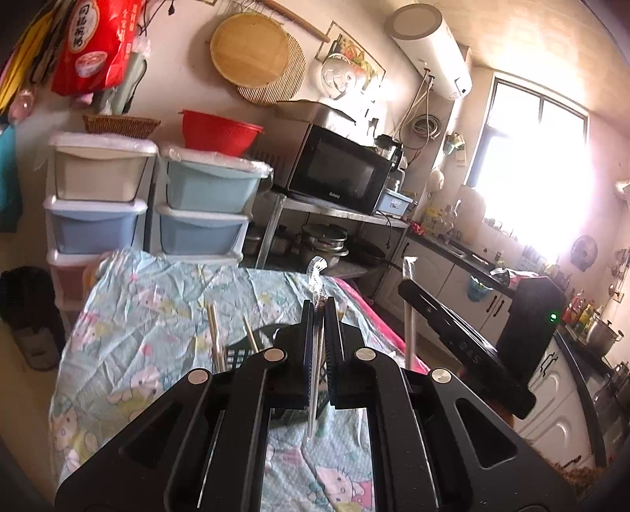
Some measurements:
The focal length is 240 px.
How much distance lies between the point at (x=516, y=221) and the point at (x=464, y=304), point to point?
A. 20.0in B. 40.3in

B.

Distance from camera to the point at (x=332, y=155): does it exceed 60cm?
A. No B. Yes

B.

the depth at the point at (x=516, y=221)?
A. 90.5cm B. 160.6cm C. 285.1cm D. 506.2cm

B.

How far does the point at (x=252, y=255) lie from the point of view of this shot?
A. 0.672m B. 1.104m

B.

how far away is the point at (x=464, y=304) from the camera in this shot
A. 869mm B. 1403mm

B.

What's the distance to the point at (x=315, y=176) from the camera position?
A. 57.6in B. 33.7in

B.

